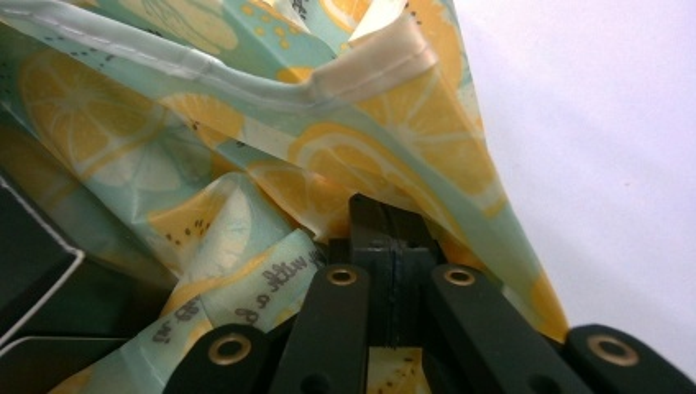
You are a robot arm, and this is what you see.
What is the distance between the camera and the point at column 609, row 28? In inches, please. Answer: 6.5 inches
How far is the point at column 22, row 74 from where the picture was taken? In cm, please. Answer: 11.1 centimeters
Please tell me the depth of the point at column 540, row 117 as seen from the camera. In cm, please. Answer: 14.1 centimeters
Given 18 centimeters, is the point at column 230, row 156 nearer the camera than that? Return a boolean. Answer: true
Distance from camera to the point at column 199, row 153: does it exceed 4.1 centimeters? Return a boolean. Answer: true
